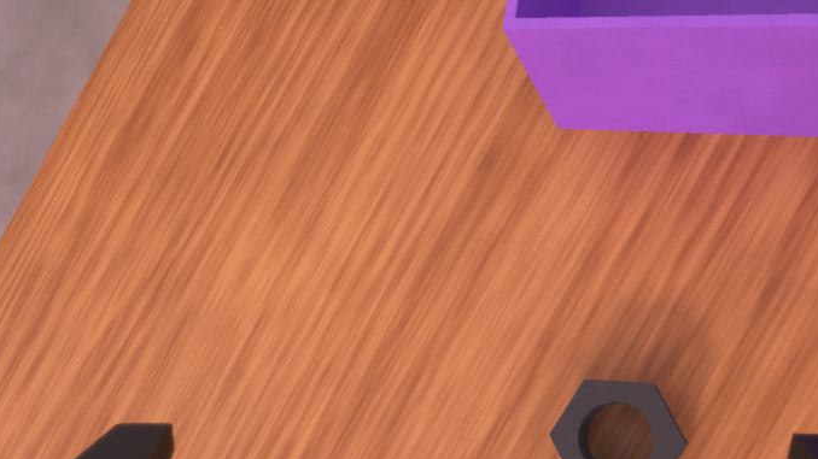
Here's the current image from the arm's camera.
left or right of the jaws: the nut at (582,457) The answer is right.
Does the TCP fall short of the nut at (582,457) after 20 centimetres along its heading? No.
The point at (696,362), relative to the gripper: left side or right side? Right!
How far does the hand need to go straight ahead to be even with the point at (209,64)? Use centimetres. Still 22.3 centimetres.
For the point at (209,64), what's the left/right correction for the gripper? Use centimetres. Maybe 9.0 centimetres to the left.
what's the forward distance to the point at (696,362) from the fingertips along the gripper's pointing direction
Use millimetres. It's 112 millimetres.
